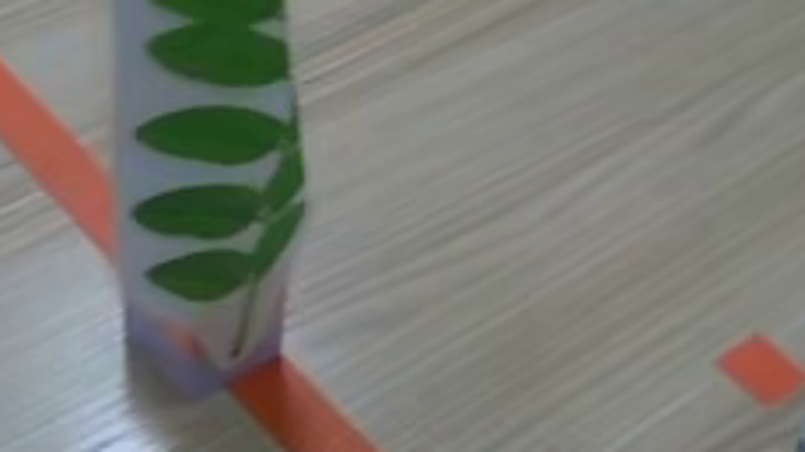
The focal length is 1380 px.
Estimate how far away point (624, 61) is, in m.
0.46
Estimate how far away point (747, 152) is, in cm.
43.3
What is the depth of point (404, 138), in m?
0.44
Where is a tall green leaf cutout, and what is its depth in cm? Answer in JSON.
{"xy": [211, 180], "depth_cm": 31.9}
